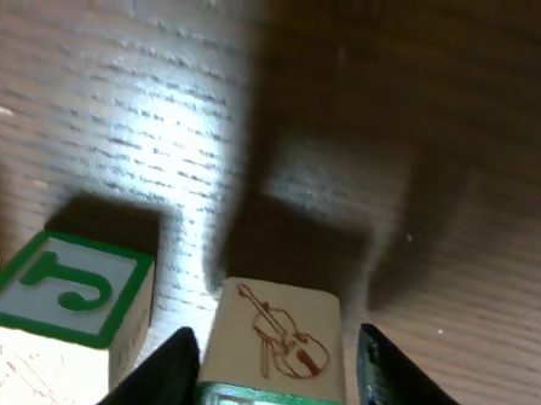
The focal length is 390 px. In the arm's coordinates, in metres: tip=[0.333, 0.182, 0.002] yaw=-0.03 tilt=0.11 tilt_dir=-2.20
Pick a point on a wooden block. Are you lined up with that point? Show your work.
Wooden block: at (53, 324)
Where the gripper would land: (272, 317)
Error right in the picture: about -0.042 m
Error up in the picture: about 0.021 m
Picture right, in the arm's axes = (cos(yaw), sin(yaw)) = (cos(-0.03), sin(-0.03)) = (1.000, -0.030)
Picture up, in the arm's axes = (-sin(yaw), cos(yaw)) = (0.030, 1.000)
Move = error right * picture right + error up * picture up = -0.042 * (1.000, -0.030) + 0.021 * (0.030, 1.000) = (-0.041, 0.022) m
Target = tip + move = (0.333, 0.182) + (-0.041, 0.022) = (0.292, 0.204) m
Distance to move = sqrt((-0.041)^2 + 0.022^2) = 0.047 m
Lined up (within 0.02 m)? 0.047 >= 0.02, so no
